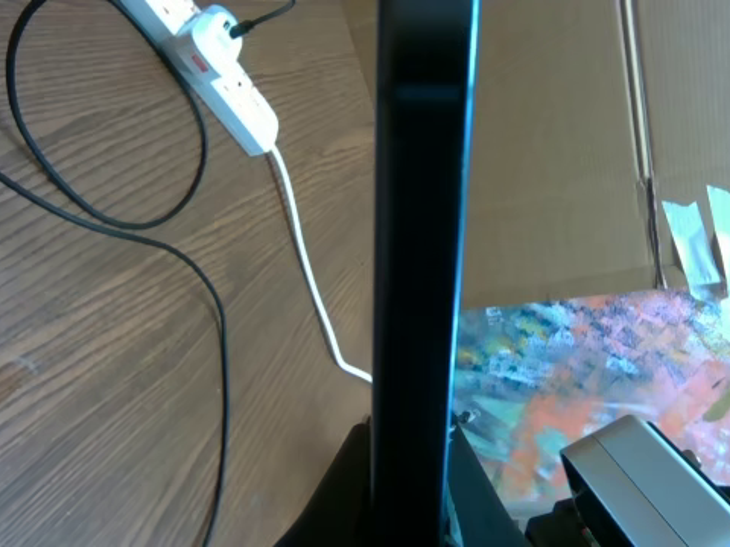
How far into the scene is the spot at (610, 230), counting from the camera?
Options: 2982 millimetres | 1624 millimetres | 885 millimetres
885 millimetres
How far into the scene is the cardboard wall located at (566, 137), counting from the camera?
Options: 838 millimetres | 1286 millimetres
838 millimetres
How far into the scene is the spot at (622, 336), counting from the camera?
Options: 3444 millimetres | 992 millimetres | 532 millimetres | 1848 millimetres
992 millimetres
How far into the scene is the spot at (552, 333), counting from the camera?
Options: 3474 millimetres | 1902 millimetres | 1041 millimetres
1041 millimetres
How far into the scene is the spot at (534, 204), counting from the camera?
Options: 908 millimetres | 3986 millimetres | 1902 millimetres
908 millimetres
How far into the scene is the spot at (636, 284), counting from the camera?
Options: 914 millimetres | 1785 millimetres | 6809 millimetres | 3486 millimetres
914 millimetres
